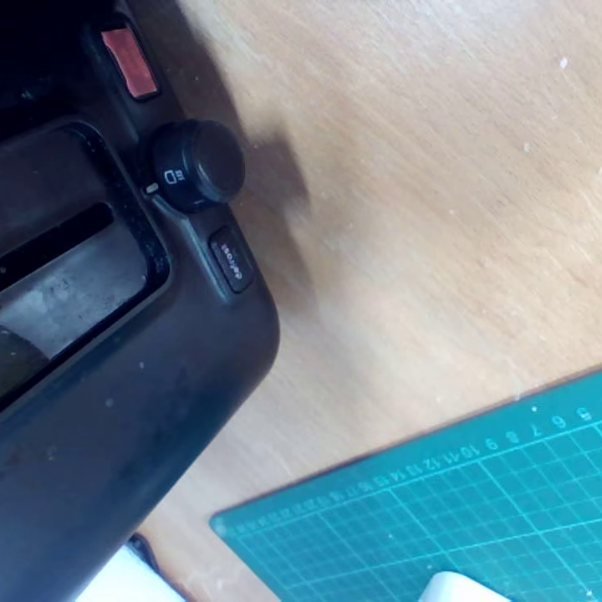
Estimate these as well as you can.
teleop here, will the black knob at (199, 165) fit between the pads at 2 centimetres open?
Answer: nope
